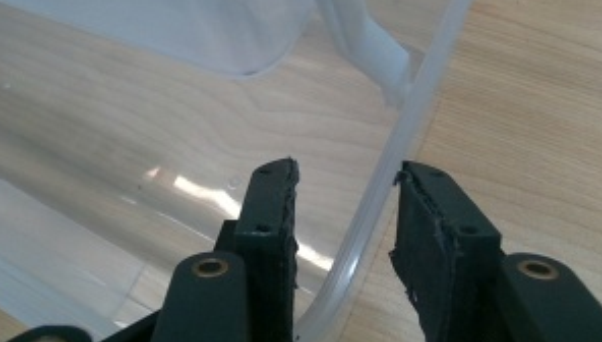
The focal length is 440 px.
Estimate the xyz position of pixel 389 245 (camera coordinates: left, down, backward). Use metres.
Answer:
(-0.039, 0.032, -0.193)

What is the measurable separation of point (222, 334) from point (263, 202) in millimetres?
34

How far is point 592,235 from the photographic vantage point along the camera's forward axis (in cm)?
18.2

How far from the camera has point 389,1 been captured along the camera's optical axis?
254 mm

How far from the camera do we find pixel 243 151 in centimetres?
22.4

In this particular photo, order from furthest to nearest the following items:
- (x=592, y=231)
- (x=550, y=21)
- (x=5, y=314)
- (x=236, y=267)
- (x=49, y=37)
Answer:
(x=49, y=37) > (x=550, y=21) > (x=5, y=314) > (x=592, y=231) > (x=236, y=267)

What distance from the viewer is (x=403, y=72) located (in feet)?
0.752

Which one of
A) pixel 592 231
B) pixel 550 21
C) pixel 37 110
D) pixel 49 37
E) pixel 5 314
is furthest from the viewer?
pixel 49 37

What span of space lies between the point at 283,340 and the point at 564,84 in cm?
20.2

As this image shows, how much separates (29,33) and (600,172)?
0.334 metres

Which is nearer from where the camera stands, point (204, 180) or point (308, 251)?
point (308, 251)

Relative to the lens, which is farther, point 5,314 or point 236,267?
point 5,314

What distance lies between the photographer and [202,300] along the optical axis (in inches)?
2.50

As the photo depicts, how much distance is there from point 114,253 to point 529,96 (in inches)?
8.41

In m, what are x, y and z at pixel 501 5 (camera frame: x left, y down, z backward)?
(-0.111, -0.092, -0.242)

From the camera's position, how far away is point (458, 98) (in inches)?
8.65

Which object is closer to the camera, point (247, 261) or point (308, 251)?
point (247, 261)

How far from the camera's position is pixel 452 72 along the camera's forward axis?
227 mm

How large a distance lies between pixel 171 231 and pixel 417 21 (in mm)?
172

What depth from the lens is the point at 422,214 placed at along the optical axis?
0.286ft

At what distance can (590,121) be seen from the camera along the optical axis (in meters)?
0.204

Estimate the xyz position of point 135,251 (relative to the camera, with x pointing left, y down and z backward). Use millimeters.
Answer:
(78, 38, -208)

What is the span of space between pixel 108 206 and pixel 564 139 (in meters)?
0.221
